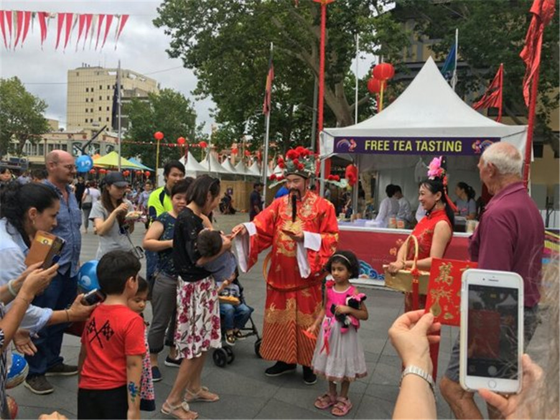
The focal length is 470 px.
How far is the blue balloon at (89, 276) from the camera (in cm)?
339.1
